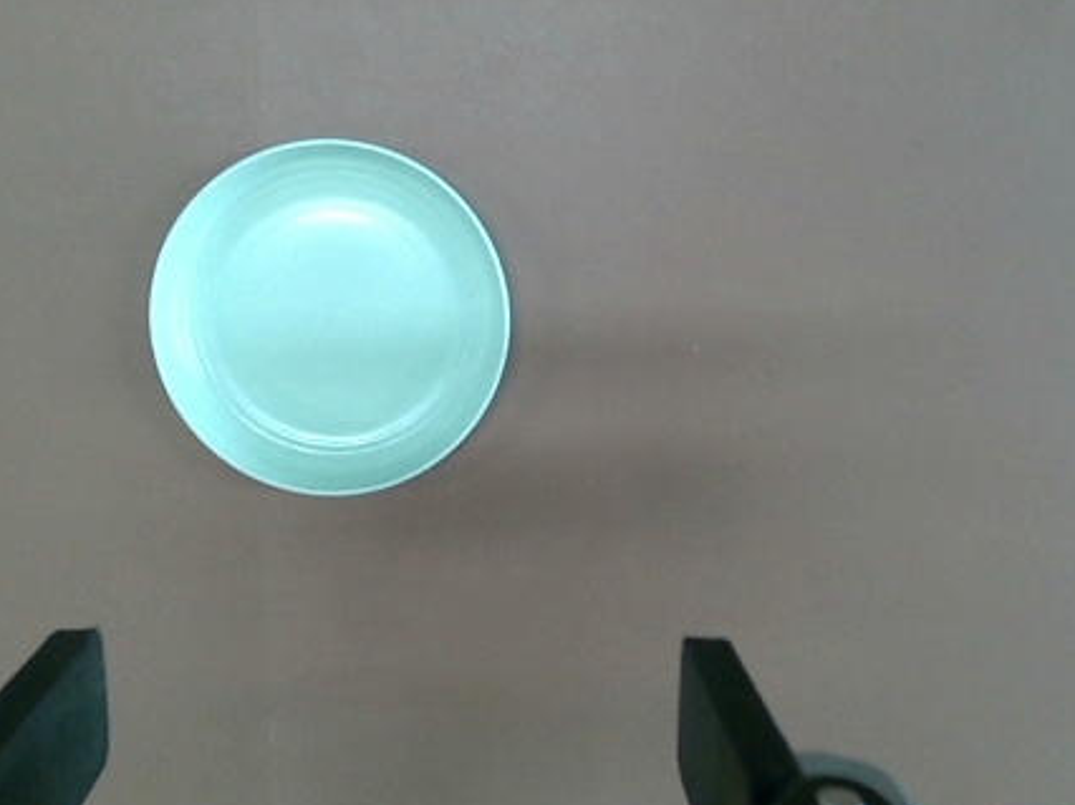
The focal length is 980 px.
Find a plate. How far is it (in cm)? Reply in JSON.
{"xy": [326, 283], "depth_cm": 55.7}
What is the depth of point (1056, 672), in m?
0.581
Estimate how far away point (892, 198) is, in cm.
54.9
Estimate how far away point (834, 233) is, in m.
0.552
